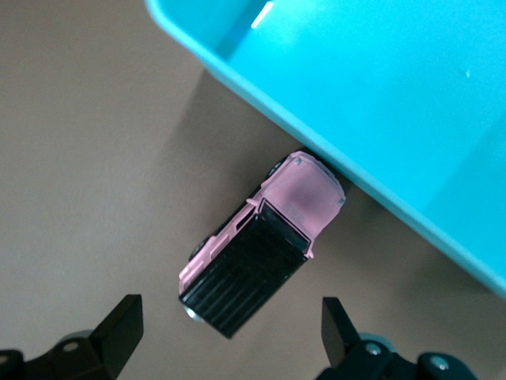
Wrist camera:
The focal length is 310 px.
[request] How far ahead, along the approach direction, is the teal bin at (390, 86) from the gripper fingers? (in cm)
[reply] It's 6.7 cm.
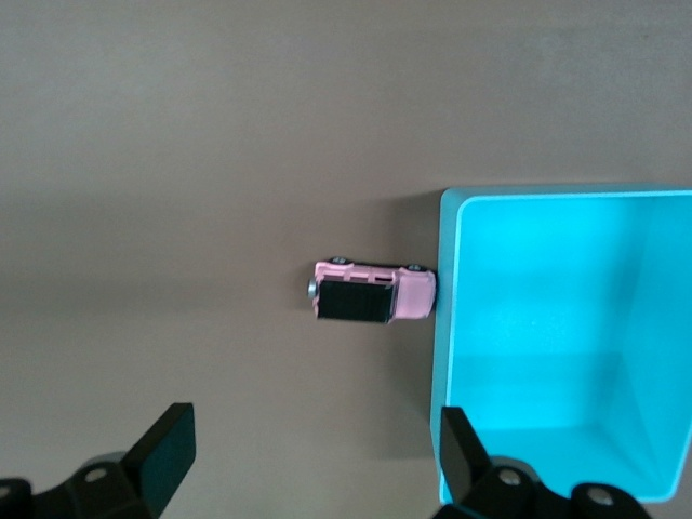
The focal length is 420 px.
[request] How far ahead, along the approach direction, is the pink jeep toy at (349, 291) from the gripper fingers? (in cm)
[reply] It's 24.1 cm.
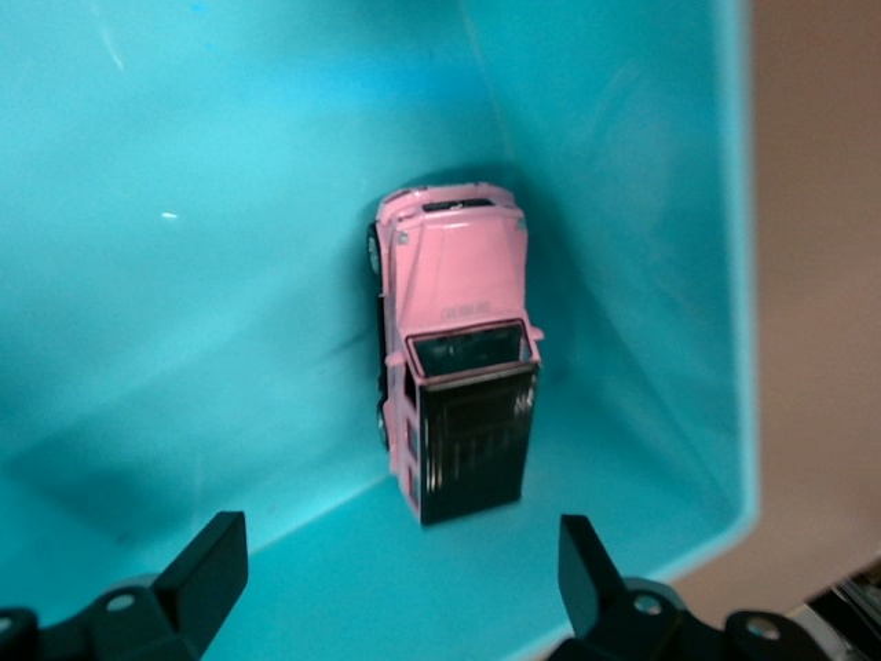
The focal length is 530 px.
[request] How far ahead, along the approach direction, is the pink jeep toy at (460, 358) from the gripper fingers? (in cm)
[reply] It's 3.4 cm.
